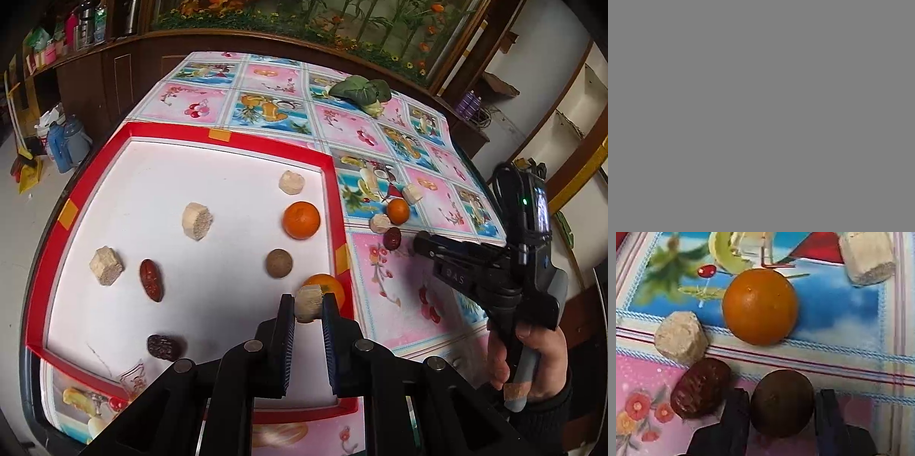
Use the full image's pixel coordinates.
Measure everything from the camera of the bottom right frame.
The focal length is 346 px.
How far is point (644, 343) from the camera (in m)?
0.15
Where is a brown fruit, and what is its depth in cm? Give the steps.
Pixel: (782, 410)
Edge pixels: (782, 369), (782, 438)
Apparent size = 438 - 369 = 69 px
Real size ≈ 2.5 cm
Depth = focal length * real size / apparent size = 346 * 2.5 / 69 = 12.5 cm
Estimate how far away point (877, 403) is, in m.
0.14
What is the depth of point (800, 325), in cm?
15.8
